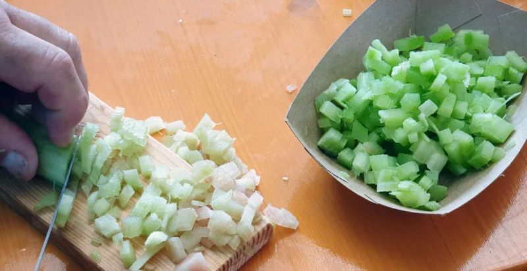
The longest measurement of the bright green celery piece at (87, 146) is around 2.4 cm.
Of the two, the diced celery at (411, 194) and the celery stalk piece at (409, 43), the one nearest the camera is the diced celery.
Judging from the image, the celery stalk piece at (409, 43) is about 1.6 cm long.
The span of the diced celery at (411, 194) from edge to edge is 1.1 cm.
The camera depth at the bright green celery piece at (87, 146) is 37.5 cm.
